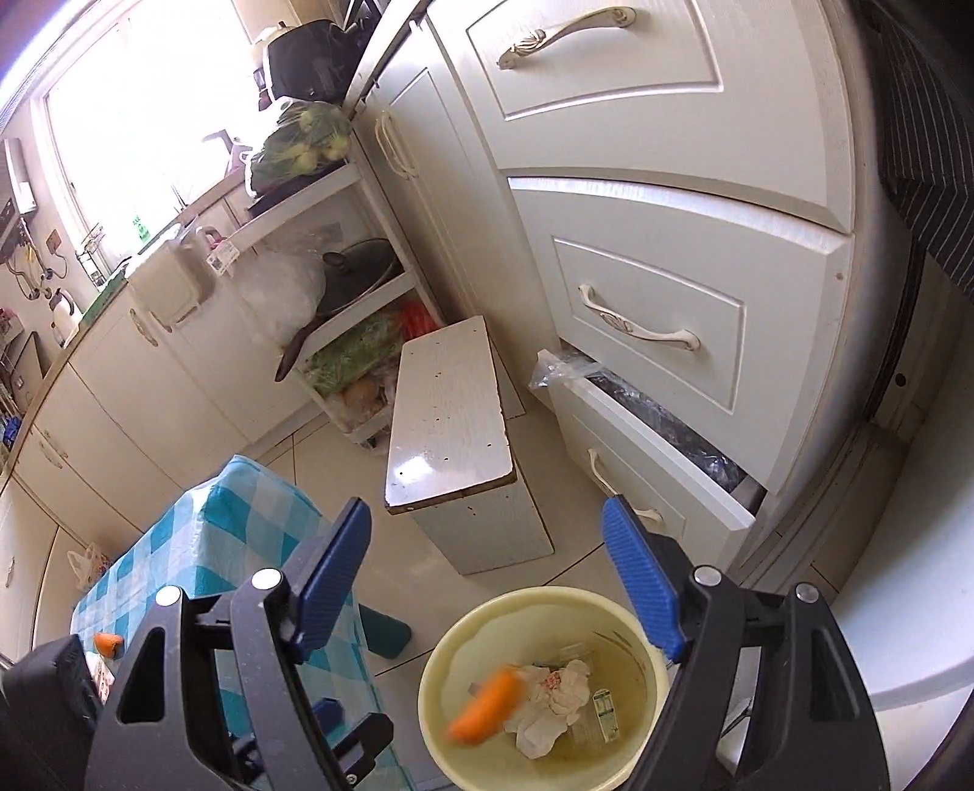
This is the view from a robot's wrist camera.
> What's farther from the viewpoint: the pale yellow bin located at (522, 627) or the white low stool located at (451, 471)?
white low stool
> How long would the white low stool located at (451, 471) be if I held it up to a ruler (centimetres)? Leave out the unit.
43.9
